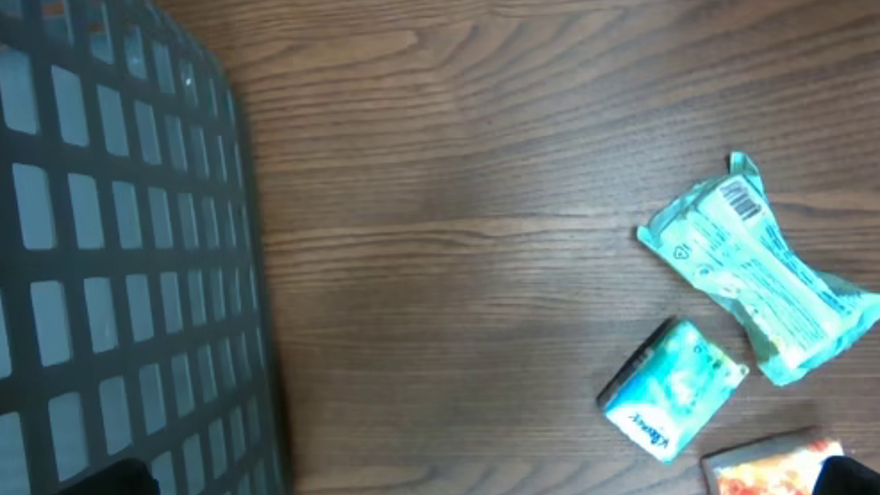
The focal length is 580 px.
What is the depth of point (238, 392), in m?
0.306
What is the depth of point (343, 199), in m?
0.383
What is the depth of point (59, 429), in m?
0.171
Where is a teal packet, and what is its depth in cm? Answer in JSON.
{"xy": [807, 313], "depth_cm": 32.0}
